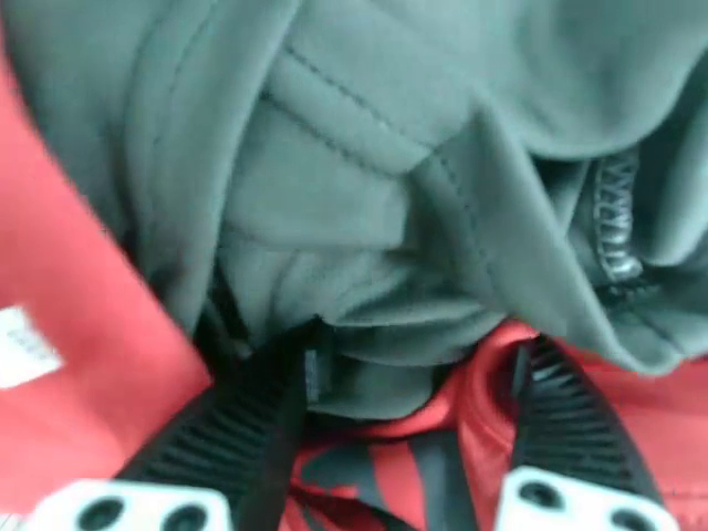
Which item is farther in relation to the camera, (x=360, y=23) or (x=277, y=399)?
(x=277, y=399)

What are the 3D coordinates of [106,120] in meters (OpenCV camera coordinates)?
(-0.048, -0.029, 0.097)

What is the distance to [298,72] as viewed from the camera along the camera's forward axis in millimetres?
84

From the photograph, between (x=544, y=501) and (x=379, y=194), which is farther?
(x=379, y=194)

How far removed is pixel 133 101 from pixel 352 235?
48mm

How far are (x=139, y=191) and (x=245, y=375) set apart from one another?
0.143ft

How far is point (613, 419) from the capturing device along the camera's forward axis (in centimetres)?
9.2

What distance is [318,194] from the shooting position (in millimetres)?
97

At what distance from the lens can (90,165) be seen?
0.102 m

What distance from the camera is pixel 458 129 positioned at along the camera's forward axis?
0.285 ft

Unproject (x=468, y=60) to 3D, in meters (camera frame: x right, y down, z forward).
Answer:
(0.019, -0.034, 0.083)

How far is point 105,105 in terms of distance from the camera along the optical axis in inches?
3.77

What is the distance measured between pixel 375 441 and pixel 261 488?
0.070 m

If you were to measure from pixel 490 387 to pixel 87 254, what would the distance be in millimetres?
94

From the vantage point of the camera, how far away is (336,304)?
12.3 centimetres

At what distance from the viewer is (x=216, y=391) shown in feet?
0.333

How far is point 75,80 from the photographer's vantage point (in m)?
0.094

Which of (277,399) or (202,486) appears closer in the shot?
(202,486)

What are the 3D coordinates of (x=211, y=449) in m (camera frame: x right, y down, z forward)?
(-0.024, 0.031, 0.086)

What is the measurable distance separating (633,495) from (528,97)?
0.215 ft

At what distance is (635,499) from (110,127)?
0.361 ft
